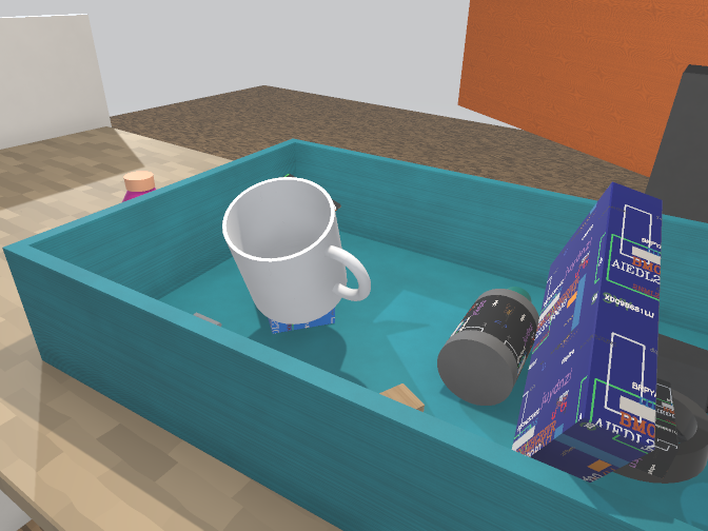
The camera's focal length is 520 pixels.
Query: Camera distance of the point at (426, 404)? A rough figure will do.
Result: 45 centimeters.
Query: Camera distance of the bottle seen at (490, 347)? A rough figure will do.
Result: 41 centimeters.
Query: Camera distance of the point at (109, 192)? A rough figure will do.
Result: 86 centimeters.
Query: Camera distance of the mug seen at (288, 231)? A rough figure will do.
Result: 49 centimeters.
